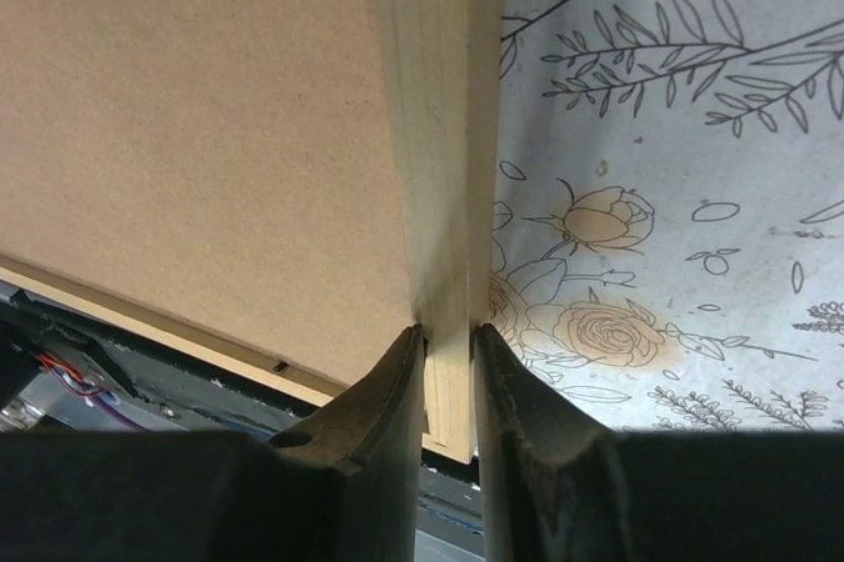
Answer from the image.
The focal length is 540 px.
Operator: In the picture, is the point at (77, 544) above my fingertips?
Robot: No.
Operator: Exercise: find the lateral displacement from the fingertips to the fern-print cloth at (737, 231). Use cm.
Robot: Right: 5.4cm.
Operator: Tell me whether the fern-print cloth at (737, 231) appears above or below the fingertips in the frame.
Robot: Above.
